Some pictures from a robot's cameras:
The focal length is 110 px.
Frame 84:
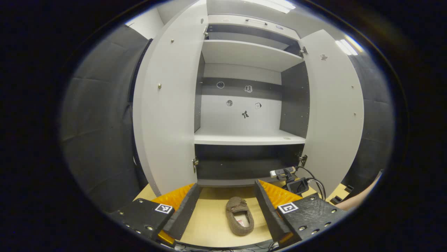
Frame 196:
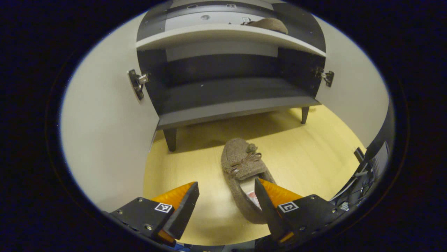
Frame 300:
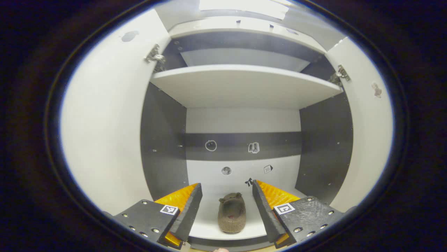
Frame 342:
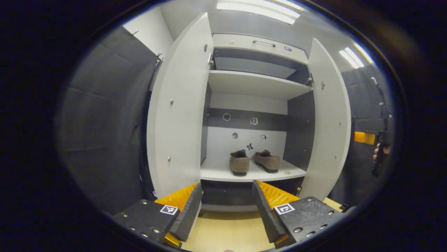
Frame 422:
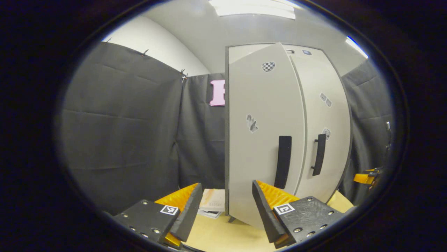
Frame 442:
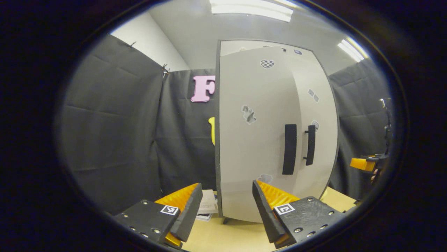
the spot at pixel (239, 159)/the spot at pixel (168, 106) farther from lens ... The spot at pixel (168, 106).
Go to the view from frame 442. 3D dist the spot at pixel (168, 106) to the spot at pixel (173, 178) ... 87.3 centimetres.
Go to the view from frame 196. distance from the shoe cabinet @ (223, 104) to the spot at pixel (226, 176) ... 17.6 centimetres.
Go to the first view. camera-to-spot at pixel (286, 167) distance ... 47.5 centimetres.
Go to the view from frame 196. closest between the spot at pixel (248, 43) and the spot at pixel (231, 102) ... The spot at pixel (231, 102).
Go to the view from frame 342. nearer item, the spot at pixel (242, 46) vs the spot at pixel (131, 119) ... The spot at pixel (242, 46).
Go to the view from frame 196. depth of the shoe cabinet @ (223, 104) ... 22.9 centimetres.
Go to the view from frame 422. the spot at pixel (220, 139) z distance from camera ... 110.9 centimetres.
